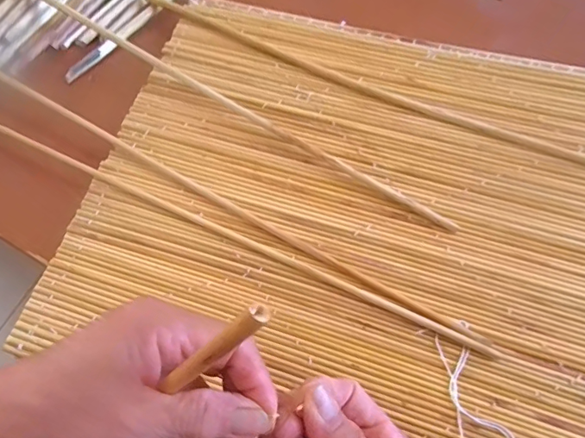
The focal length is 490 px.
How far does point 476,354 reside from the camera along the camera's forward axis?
38.3 centimetres

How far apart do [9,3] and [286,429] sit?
522 mm

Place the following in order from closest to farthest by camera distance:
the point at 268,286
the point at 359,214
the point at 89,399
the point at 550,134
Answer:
the point at 89,399 < the point at 268,286 < the point at 359,214 < the point at 550,134

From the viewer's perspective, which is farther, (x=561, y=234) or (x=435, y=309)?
(x=561, y=234)

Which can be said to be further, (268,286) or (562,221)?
(562,221)

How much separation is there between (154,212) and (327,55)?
0.245 metres

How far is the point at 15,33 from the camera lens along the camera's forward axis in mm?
502

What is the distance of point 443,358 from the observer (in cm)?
37.9

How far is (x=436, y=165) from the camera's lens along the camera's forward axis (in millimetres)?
470

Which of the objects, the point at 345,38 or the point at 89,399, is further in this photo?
the point at 345,38

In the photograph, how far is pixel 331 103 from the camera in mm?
496

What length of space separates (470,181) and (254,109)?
0.208 metres

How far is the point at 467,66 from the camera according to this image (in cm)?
52.8

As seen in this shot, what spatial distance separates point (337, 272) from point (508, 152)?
20.0cm

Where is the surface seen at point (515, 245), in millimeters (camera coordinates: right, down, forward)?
(182, 24, 433)

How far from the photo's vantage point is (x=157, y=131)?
46.4 centimetres

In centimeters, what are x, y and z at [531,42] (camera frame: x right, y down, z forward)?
(25.5, -18.7, 59.1)

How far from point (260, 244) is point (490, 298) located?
0.189 meters

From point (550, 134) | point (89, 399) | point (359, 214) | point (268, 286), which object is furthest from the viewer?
point (550, 134)

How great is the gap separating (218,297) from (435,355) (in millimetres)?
172

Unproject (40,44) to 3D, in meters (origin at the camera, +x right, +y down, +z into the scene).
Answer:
(-0.268, -0.183, 0.511)

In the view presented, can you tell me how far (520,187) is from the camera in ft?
1.519

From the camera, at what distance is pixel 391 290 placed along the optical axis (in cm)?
40.5
